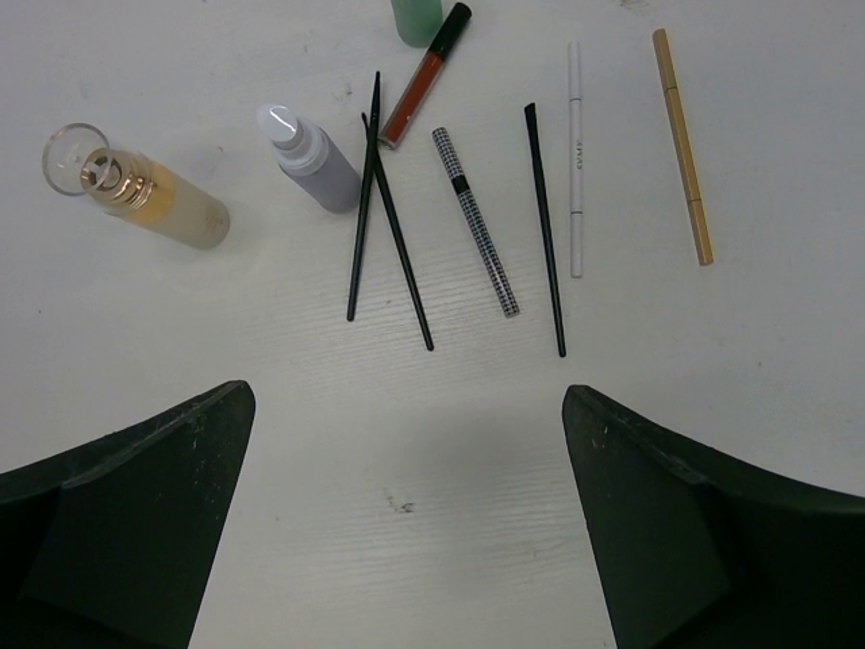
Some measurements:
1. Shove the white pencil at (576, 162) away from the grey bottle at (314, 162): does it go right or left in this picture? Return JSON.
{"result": "right"}
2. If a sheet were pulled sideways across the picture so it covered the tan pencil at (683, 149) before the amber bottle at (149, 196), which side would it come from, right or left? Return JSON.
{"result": "right"}
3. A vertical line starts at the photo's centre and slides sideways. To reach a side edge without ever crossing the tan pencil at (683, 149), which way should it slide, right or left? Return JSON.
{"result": "left"}
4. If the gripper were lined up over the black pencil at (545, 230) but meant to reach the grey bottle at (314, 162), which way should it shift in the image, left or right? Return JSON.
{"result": "left"}
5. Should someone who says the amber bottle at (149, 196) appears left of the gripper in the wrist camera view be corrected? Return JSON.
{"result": "no"}
